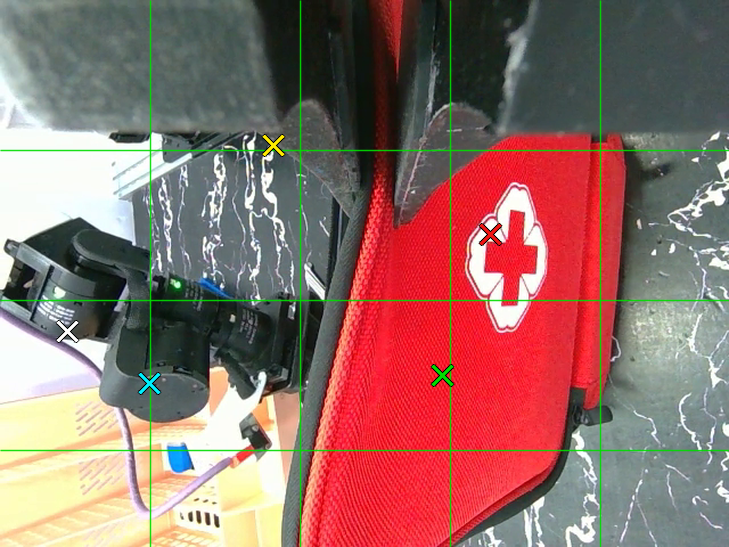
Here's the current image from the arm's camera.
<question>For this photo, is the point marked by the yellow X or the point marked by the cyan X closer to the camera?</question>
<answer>point marked by the cyan X</answer>
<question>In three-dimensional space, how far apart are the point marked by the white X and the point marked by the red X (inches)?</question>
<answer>12.7</answer>
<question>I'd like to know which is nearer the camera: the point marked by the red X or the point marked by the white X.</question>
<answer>point marked by the red X</answer>
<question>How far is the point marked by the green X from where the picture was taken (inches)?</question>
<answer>6.6</answer>
